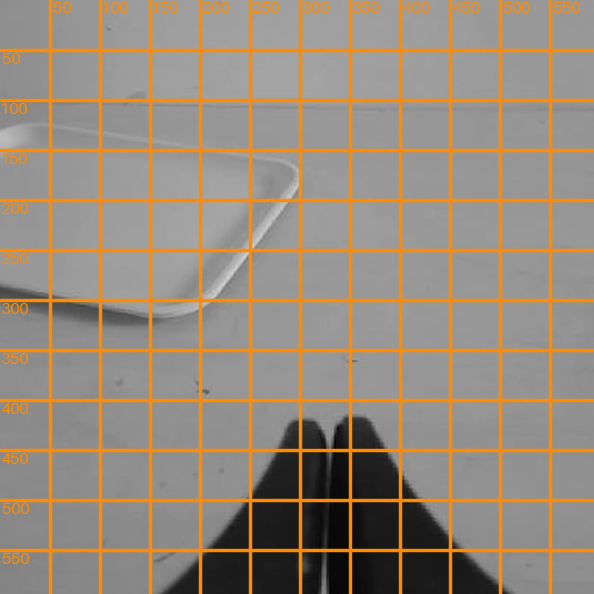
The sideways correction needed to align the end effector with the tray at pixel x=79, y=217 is 170 mm left.
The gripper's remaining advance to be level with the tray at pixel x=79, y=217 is 400 mm.
